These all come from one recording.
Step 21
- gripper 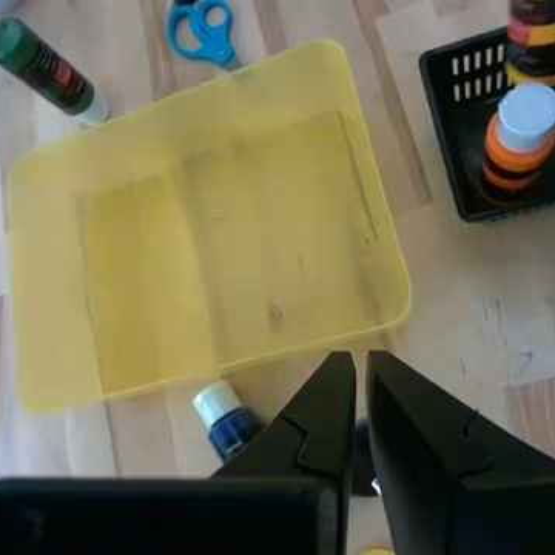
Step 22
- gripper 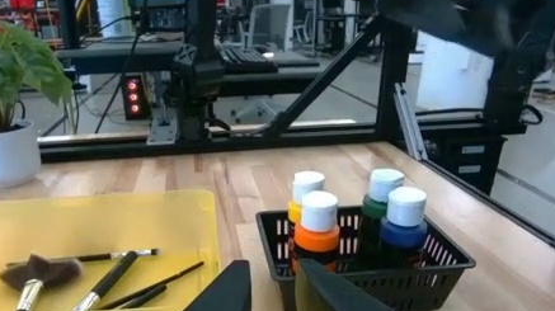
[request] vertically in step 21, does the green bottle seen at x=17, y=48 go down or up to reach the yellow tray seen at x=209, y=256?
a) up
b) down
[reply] b
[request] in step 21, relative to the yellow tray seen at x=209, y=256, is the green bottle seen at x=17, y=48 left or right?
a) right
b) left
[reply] b
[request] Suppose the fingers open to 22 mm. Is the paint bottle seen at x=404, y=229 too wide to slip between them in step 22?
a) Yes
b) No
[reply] a
